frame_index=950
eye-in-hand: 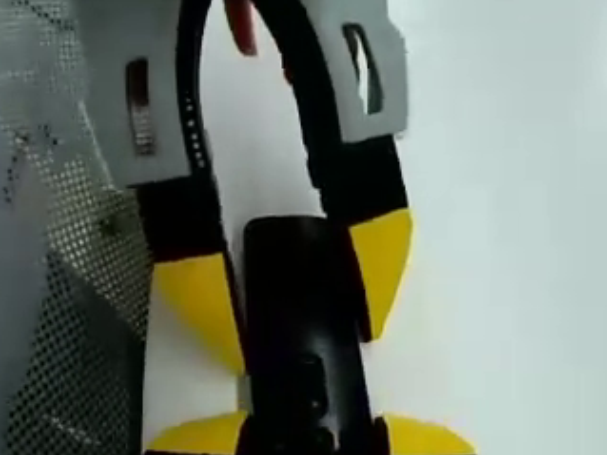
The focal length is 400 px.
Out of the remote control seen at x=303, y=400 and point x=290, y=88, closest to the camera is the remote control seen at x=303, y=400.
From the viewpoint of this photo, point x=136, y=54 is 9.6 cm away.
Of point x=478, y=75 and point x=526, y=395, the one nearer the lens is point x=526, y=395.
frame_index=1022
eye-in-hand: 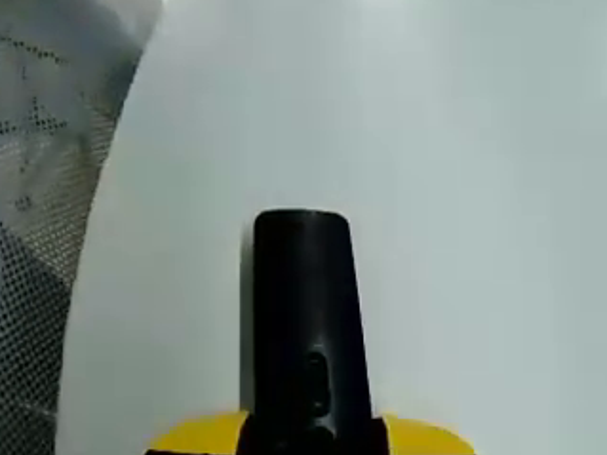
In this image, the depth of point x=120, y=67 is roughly 23.8 cm.
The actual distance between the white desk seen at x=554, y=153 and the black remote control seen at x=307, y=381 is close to 18.0 cm.
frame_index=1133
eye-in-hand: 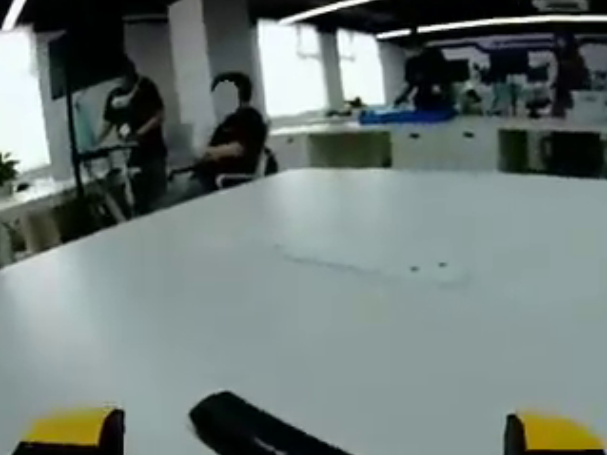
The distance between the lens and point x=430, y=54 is 325.2 cm.
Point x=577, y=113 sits 232.8 cm from the camera.
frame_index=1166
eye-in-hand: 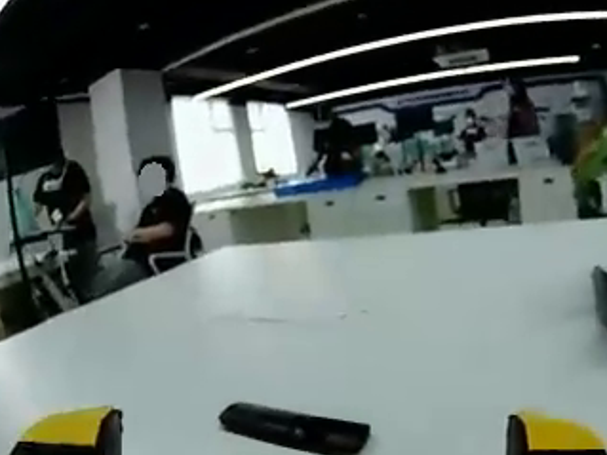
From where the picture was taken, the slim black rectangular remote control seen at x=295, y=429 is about 32.7 cm away.
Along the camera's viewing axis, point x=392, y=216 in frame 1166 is 269.4 cm out.
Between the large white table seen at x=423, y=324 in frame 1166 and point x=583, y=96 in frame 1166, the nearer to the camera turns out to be the large white table seen at x=423, y=324 in frame 1166.
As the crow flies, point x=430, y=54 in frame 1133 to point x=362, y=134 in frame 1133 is 109.6 cm.
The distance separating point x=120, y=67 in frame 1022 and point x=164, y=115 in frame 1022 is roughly 7.4 cm.
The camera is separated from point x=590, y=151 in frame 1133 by 257.4 cm.
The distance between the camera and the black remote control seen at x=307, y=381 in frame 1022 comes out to 11.4 cm.
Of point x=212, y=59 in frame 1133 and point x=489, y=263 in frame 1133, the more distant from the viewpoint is point x=212, y=59 in frame 1133.
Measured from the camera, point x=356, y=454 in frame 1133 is 20.7 cm away.
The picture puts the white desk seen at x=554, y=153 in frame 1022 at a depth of 19.0 cm.
